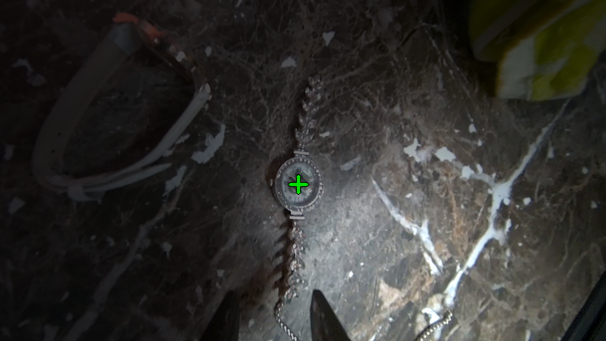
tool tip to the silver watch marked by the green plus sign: 5 cm
